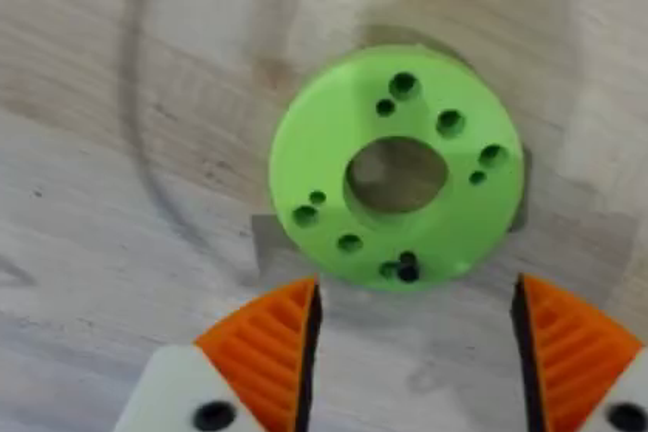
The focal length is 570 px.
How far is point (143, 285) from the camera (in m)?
0.239
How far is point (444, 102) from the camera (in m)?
0.181
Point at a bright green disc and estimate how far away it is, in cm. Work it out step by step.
Location: (398, 92)
Edges: (307, 253), (486, 86)
Span in the image = √((486 - 307)² + (253 - 86)²) = 245 px
Actual span ≈ 8.6 cm
Depth = focal length × actual span / span in the image = 570 × 8.6 / 245 = 20.0 cm
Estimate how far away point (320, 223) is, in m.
0.204
